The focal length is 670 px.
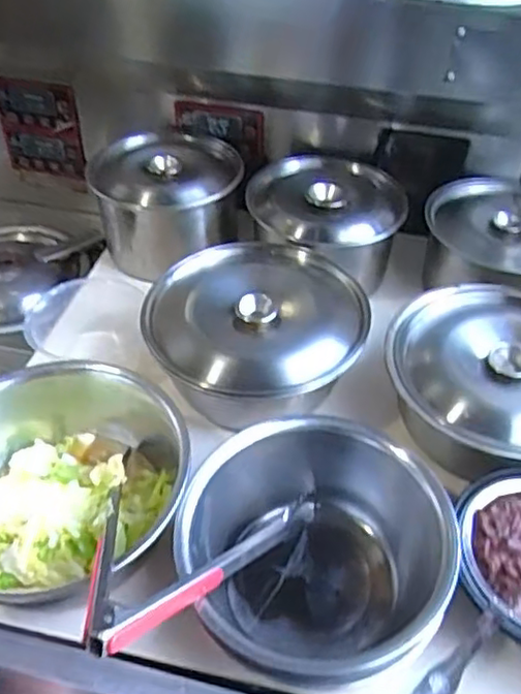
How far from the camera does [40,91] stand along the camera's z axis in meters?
1.10

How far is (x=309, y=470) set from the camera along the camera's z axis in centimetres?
68.9

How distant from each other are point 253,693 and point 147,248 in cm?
60.7

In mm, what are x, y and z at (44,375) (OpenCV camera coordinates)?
(-224, 29, 703)

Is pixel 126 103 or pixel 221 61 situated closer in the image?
pixel 221 61

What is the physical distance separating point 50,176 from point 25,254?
172 mm

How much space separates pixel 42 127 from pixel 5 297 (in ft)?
1.01

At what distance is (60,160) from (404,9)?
685 millimetres

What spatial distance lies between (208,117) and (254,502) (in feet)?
2.09

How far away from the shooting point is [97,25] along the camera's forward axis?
2.714 feet

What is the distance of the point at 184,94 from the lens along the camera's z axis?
1.02m

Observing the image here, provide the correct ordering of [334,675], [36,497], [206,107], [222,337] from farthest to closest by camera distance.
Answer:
1. [206,107]
2. [222,337]
3. [36,497]
4. [334,675]

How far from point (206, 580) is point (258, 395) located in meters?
0.21

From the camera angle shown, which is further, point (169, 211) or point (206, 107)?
point (206, 107)

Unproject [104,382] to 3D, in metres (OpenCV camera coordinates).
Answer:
(-0.161, 0.037, 0.700)

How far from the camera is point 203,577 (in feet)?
1.72

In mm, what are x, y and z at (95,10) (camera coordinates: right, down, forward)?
(-204, -416, 817)

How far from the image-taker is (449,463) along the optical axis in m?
0.75

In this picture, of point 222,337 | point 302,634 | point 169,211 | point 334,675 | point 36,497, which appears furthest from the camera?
point 169,211

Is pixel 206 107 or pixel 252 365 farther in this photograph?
pixel 206 107

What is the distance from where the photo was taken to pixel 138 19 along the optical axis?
846 millimetres

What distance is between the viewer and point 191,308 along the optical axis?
0.77m

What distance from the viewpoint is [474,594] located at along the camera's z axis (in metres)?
0.58
